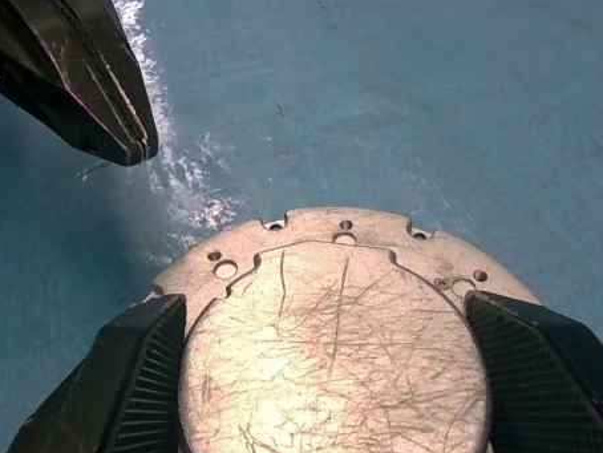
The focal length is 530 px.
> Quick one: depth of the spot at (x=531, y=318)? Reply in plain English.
I'd say 8.6 centimeters.
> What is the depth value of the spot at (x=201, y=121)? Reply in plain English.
That's 21.8 centimeters.
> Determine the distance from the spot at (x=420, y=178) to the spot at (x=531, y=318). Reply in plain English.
Best guess: 11.1 centimeters.
